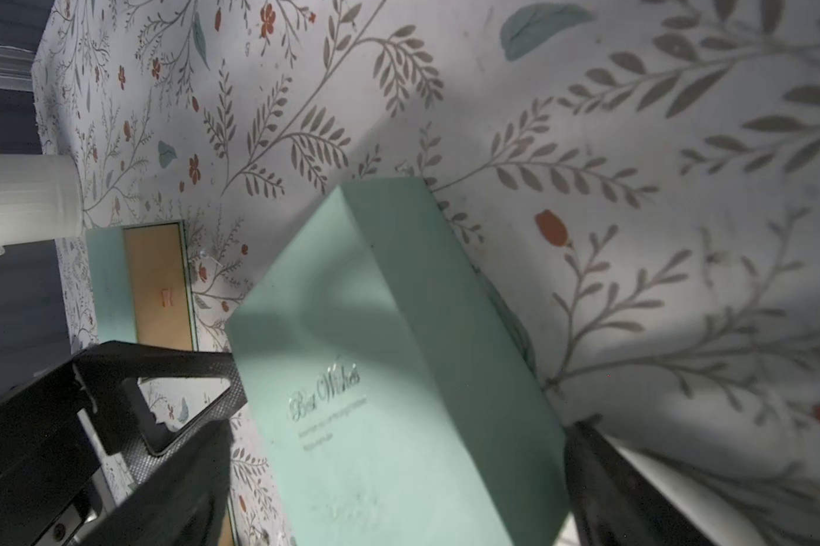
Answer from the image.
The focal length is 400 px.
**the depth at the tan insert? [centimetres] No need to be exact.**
25 centimeters.

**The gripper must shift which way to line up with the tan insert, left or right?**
Left.

